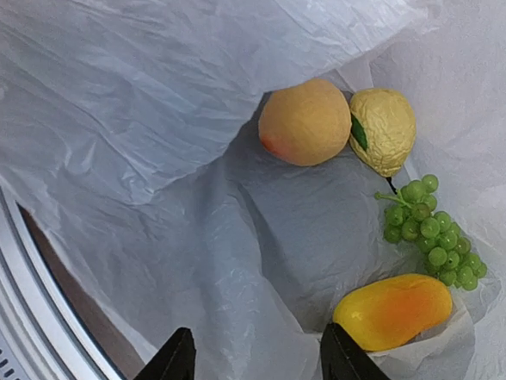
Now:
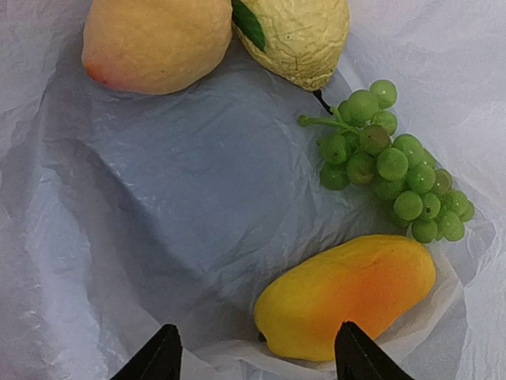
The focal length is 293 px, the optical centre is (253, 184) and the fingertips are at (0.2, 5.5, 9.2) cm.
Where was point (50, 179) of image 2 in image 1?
[232, 203]
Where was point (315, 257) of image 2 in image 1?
[374, 283]
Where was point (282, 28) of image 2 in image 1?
[378, 138]
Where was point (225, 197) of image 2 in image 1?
[325, 237]
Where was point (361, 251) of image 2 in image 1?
[403, 281]
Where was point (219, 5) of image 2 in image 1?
[347, 122]
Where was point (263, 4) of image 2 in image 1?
[370, 122]
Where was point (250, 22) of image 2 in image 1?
[359, 131]
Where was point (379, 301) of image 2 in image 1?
[412, 313]
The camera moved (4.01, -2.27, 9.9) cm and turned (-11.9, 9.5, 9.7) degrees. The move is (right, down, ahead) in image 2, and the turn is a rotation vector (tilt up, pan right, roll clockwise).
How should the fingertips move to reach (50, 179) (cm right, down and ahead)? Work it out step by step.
In image 1: (232, 203)
Lens distortion: too large to triangulate
Depth by eye ≈ 13.5 cm
Right of the camera ≈ -11.3 cm
Down from the camera ≈ -0.3 cm
From the fingertips = (right, down, depth) - fingertips = (-11.3, -0.3, 13.5) - (0.2, 5.5, 9.2) = (-11.5, -5.8, 4.3) cm
Between the fingers? no
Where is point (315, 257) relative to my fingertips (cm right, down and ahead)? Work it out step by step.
In image 1: (374, 283)
Lens distortion: too large to triangulate
Depth by eye ≈ 16.0 cm
Right of the camera ≈ 3.5 cm
Down from the camera ≈ 4.1 cm
From the fingertips = (right, down, depth) - fingertips = (3.5, 4.1, 16.0) - (0.2, 5.5, 9.2) = (3.3, -1.4, 6.8) cm
Between the fingers? no
